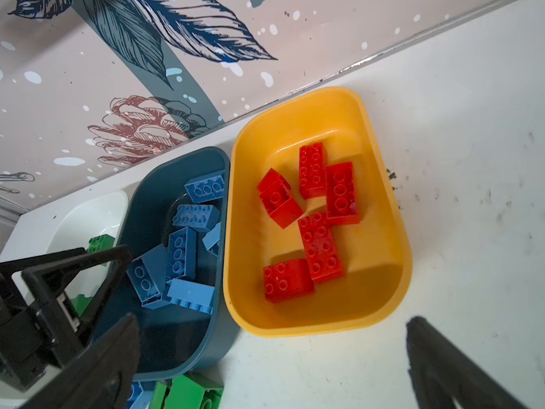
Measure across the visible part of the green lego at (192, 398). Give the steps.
True size ≈ 4.9 cm
Opposite edges: (169, 392), (218, 406)
Apparent size = √((218 − 169)² + (406 − 392)²) = 51 px
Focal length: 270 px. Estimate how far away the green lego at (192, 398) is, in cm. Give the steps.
Depth = focal length × true size ÷ apparent size = 270 × 4.9 ÷ 51 = 25.9 cm
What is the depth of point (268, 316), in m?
0.27
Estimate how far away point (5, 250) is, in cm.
62.0
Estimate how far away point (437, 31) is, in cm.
39.3
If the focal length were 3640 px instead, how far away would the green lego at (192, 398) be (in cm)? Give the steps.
Depth = focal length × true size ÷ apparent size = 3640 × 4.9 ÷ 51 = 349.7 cm
